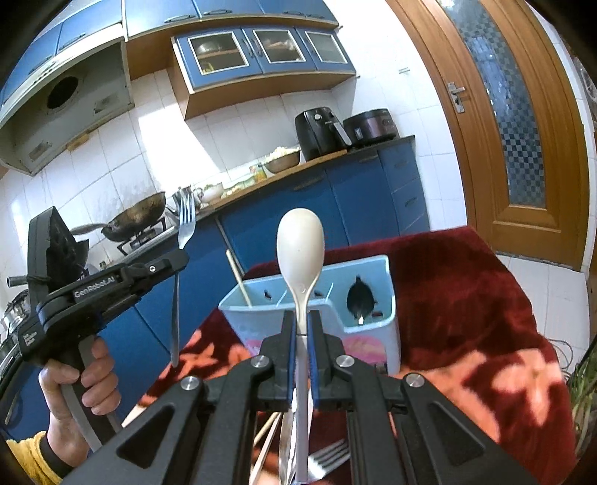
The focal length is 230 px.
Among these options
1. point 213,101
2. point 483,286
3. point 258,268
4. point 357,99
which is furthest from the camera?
point 357,99

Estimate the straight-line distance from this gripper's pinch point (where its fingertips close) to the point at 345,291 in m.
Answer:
0.128

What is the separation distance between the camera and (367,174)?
1.000 metres

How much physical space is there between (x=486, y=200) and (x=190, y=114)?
169.6 centimetres

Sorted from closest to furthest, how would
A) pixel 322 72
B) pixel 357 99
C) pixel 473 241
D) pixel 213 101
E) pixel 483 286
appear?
pixel 483 286 → pixel 473 241 → pixel 213 101 → pixel 322 72 → pixel 357 99

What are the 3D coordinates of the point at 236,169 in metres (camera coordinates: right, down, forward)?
(-0.344, -0.490, 1.161)

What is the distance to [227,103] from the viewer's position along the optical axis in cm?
100.4

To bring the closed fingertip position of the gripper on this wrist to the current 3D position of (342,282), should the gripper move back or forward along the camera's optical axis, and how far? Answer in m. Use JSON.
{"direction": "forward", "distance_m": 0.116}

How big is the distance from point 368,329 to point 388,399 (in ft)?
0.426

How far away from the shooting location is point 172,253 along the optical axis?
0.602 feet

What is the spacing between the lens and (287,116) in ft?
4.124

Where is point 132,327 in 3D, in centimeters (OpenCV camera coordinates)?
(-53.7, 22.0, 57.0)

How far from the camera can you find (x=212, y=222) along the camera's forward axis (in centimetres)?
67.6

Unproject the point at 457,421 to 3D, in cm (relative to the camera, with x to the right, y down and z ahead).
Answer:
(4.8, 4.9, 4.3)

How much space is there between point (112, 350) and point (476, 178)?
1851mm

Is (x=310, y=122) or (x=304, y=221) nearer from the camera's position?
(x=304, y=221)

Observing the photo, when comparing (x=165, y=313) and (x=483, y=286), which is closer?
(x=483, y=286)

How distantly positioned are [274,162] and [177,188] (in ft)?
1.681

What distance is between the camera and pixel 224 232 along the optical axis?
2.316 feet

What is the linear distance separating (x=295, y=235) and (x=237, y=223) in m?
0.633

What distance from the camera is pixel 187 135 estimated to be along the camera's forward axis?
3.218 feet

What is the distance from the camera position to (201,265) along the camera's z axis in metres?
0.678

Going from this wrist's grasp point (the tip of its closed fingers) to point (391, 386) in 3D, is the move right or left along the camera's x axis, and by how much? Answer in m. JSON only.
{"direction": "right", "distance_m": 0.032}

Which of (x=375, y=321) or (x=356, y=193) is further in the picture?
(x=356, y=193)

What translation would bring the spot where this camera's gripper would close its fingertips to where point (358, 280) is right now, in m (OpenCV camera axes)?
(0.061, -0.014, 0.106)

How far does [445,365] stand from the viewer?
0.640 feet

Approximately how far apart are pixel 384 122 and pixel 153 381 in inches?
65.76
